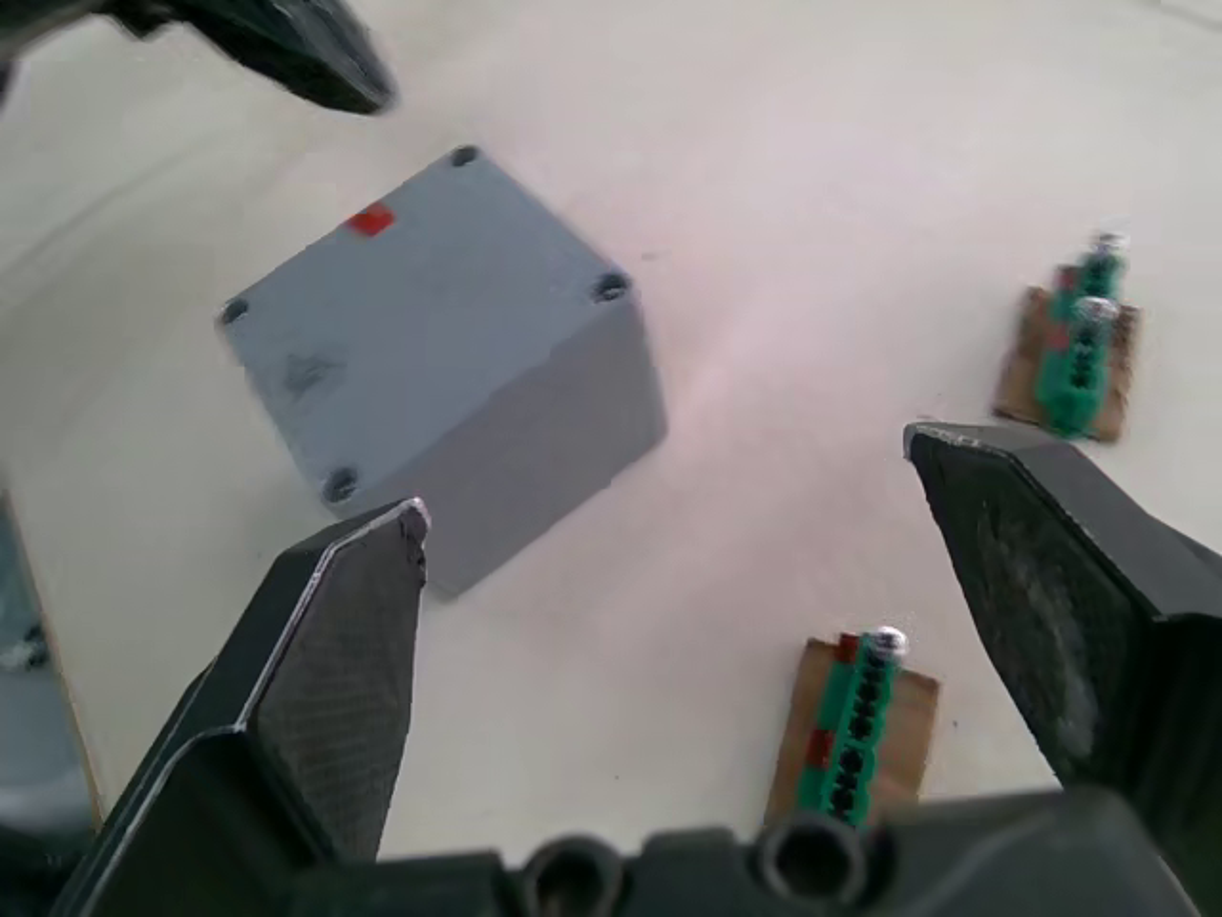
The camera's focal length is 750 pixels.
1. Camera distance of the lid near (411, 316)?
~6.2 in
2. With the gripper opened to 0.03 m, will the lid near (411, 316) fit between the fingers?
nope
